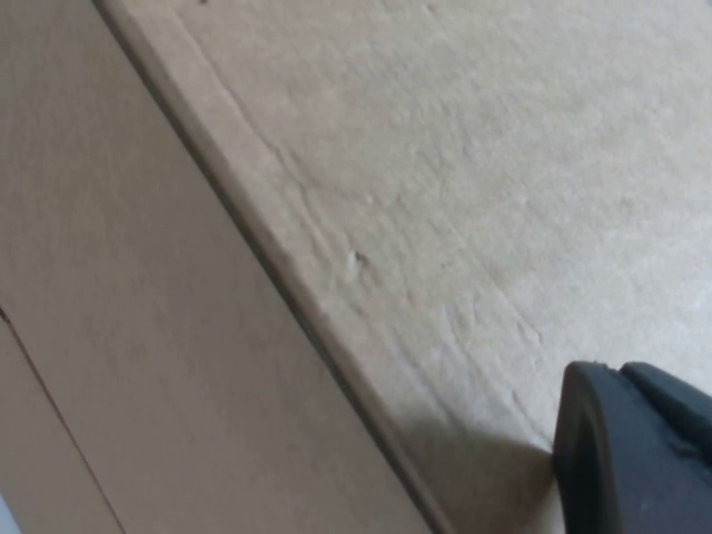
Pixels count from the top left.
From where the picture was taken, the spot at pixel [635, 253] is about 19.5 cm away.
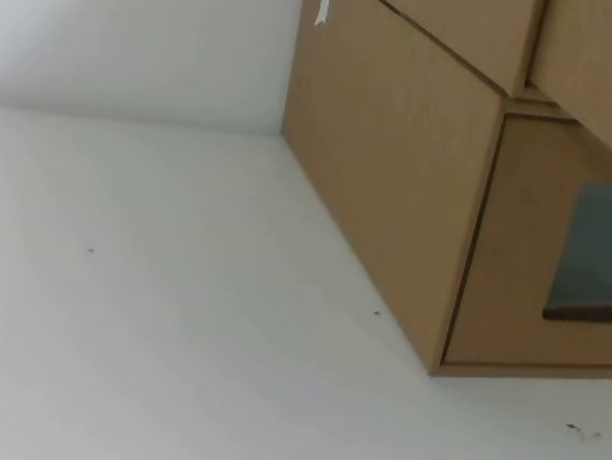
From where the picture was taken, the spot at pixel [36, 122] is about 69.1 cm away.
